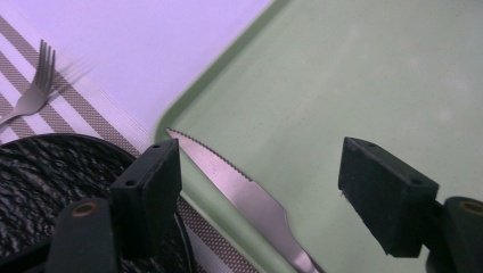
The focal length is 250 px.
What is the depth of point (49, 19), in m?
0.236
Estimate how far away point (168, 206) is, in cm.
8.3
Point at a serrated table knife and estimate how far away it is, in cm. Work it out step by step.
Location: (228, 173)
Endpoints: (236, 207), (259, 185)
Size in pixels = sqrt((259 - 236)**2 + (207 - 185)**2) = 32 px
True size ~ 2.1 cm
Distance from the camera = focal length * true size / size in pixels = 250 * 2.1 / 32 = 16.4 cm
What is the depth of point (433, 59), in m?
0.179
